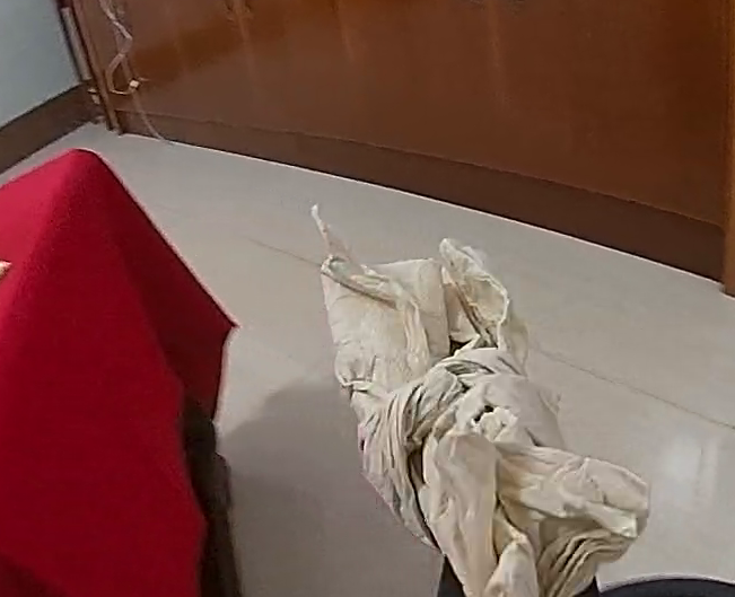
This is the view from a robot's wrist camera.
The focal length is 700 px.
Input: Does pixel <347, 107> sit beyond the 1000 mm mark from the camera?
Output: Yes.
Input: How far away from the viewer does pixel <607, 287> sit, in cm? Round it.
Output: The camera is 102 cm from pixel <607, 287>.
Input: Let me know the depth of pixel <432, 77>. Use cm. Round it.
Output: About 119 cm from the camera.
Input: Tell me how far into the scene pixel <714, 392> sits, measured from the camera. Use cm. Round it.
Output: It's about 79 cm away.
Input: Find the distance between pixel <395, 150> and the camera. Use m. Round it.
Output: About 1.39 m.
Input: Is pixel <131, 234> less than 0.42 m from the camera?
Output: No.
